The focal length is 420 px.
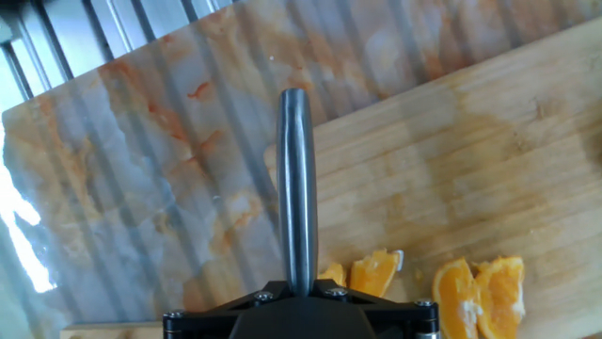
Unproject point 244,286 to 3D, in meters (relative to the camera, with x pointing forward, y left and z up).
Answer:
(0.380, 0.055, -0.099)

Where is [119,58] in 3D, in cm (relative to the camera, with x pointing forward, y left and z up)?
(36.7, 15.9, 10.0)

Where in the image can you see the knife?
(298,188)

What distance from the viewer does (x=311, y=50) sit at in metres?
0.358

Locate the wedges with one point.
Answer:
(377, 273)

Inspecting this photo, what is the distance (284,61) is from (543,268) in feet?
0.894

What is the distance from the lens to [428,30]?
1.153 ft

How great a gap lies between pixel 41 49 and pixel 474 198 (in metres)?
0.390

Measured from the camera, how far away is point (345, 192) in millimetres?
349

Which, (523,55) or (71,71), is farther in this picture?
(71,71)

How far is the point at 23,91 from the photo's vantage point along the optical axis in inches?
14.76

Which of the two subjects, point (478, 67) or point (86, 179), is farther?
point (86, 179)

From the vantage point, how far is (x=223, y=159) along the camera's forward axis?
0.370 meters

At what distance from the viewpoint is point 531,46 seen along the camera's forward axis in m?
0.335

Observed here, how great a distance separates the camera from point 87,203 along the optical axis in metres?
0.380

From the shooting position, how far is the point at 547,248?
0.345 meters

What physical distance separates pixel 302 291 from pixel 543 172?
274 millimetres

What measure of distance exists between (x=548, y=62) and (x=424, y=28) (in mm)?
99
